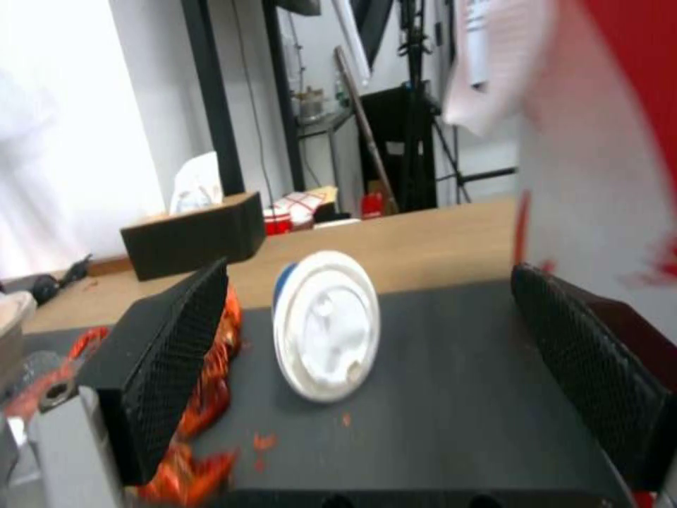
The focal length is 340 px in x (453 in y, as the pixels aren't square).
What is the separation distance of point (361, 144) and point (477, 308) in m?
2.395

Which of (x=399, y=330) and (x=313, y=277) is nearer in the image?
(x=313, y=277)

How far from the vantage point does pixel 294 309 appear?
0.274 metres

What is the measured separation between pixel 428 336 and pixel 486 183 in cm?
254.0

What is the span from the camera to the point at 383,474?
22.3cm

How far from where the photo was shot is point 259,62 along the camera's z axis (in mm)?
1123

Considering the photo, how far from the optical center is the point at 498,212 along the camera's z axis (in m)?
0.529

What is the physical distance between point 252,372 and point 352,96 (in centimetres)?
225.2

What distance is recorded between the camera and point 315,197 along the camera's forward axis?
1274 mm

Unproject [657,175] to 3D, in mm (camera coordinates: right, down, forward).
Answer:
(111, -21, 120)

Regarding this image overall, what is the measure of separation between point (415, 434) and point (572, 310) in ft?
0.567

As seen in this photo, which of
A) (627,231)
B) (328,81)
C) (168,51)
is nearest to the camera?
(627,231)

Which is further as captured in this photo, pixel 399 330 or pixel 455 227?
pixel 455 227

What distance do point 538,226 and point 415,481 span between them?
15.2cm

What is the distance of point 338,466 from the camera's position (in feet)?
0.773

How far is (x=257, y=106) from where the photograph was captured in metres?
1.087

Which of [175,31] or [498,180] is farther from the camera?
[498,180]

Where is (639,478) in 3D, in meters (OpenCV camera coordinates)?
(0.064, 0.036, 0.073)

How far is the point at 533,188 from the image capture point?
0.763ft

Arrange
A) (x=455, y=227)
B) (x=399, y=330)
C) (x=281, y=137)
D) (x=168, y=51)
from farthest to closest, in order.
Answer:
(x=281, y=137)
(x=168, y=51)
(x=455, y=227)
(x=399, y=330)

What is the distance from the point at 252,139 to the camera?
3.400 feet

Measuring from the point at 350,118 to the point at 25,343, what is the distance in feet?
6.688

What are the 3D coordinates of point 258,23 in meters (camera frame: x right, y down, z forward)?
(-0.279, -0.589, 1.154)
